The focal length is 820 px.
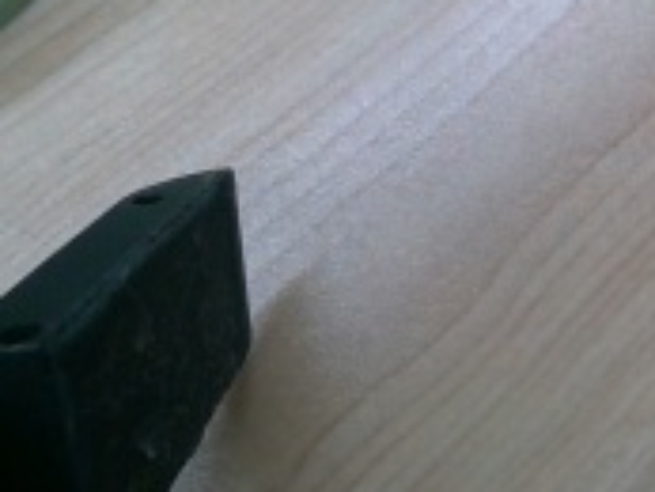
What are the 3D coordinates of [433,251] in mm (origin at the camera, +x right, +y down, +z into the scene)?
(14, 1, 109)

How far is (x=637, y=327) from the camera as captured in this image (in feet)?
0.33

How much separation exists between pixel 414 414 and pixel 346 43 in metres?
0.06

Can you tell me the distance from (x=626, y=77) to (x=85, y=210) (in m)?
0.08

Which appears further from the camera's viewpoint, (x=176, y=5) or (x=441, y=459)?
(x=176, y=5)

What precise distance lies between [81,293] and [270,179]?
0.05m

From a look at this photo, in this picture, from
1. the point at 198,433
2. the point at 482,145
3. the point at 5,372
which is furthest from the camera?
the point at 482,145

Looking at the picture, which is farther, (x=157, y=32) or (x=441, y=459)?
(x=157, y=32)

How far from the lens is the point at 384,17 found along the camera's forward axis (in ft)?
0.40

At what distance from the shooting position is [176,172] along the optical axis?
0.388ft

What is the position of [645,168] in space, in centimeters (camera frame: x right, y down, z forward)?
(4.4, -1.1, 10.9)

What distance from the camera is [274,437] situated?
0.10 m

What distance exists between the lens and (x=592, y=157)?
0.362ft

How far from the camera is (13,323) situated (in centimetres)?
6.7

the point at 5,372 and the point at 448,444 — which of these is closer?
the point at 5,372

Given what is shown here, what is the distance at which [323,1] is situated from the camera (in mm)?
125

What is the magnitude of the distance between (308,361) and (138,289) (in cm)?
3.7

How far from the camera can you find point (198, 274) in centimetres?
8.5

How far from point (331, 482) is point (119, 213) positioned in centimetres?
4.1

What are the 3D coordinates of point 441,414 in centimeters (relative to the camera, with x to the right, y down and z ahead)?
(1.4, 2.1, 10.2)

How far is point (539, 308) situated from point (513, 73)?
1.39 inches

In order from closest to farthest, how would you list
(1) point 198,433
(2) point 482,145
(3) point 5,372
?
1. (3) point 5,372
2. (1) point 198,433
3. (2) point 482,145

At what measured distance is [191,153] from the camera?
119 mm
